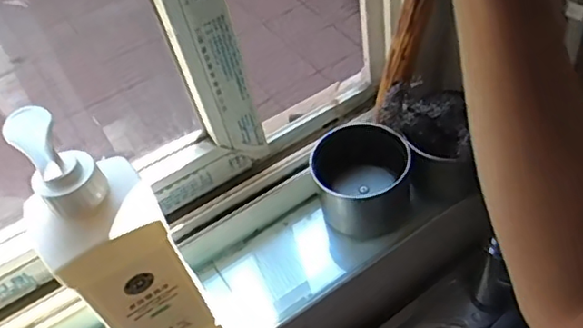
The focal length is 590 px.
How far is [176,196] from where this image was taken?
0.635m

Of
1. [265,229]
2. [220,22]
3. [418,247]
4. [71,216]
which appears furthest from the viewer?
[265,229]

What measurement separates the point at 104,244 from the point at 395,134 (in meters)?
0.319

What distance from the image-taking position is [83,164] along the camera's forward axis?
1.326ft

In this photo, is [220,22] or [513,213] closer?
[513,213]

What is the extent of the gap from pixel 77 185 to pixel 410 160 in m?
0.323

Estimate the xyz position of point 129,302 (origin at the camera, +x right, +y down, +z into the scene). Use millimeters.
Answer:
(-120, 104, 454)

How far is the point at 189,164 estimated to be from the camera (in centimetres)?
62.5

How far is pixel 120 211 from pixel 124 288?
66 millimetres

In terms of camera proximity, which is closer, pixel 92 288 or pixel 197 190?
pixel 92 288

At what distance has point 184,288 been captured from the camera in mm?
483

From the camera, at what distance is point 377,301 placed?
628 mm

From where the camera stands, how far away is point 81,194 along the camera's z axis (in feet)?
1.301

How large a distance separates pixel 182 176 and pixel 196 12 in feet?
0.599

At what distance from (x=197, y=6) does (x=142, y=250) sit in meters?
0.215

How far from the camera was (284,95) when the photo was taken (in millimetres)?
2634

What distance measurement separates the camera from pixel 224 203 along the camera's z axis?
24.64 inches

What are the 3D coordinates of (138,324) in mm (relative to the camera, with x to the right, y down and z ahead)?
(-119, 127, 476)

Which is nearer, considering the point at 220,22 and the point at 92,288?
the point at 92,288

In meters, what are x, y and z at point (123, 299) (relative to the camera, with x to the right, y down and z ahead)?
(-0.122, 0.101, 0.450)

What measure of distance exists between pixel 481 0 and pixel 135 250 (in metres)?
0.288

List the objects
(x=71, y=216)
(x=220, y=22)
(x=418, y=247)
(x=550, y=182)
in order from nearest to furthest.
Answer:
1. (x=550, y=182)
2. (x=71, y=216)
3. (x=220, y=22)
4. (x=418, y=247)

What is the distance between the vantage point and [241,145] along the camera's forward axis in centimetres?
64.2
